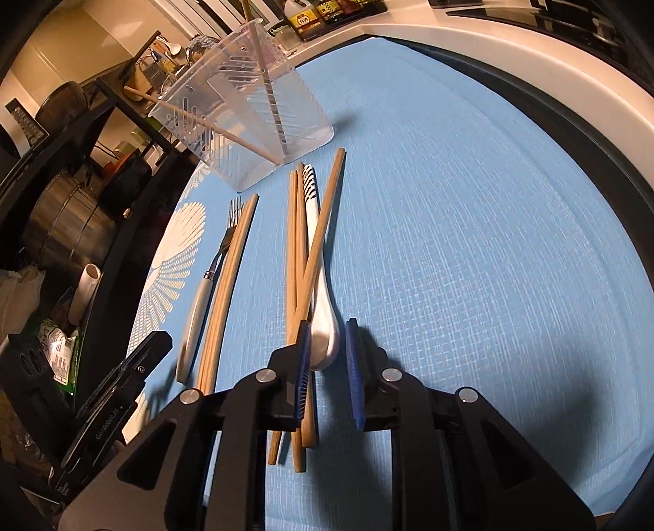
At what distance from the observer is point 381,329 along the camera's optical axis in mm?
121

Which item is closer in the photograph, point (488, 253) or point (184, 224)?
point (488, 253)

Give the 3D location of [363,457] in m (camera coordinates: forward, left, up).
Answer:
(0.091, -0.017, -0.087)

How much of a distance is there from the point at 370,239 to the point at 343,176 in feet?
0.243

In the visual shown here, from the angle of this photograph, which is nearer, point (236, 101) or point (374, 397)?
point (374, 397)

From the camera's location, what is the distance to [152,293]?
0.290m

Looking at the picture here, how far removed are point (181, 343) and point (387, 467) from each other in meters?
0.189

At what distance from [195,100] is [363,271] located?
233 mm

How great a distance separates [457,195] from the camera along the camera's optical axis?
0.133 metres

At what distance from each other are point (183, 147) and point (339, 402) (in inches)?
41.28

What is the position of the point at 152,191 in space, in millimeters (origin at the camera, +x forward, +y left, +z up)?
(656, 575, 252)

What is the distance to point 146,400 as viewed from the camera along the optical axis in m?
0.190

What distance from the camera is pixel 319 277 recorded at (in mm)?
149

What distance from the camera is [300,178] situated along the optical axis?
21.8 cm

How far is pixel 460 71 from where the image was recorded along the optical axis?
0.202 meters

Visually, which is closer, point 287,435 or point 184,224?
point 287,435

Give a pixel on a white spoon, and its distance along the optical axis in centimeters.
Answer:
[323,335], 12.7 centimeters

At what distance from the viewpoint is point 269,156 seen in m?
0.256
